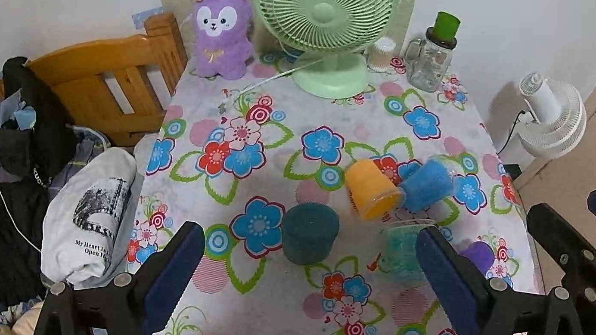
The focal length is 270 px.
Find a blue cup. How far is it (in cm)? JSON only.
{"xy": [429, 186], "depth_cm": 36.6}
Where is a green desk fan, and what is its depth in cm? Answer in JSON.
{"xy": [326, 15], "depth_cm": 34.7}
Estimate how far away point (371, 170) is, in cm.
38.0
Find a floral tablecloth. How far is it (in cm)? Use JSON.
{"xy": [263, 323], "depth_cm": 29.8}
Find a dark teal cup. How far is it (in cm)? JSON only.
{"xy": [309, 234], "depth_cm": 27.2}
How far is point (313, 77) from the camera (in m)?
0.549
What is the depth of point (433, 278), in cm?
8.6
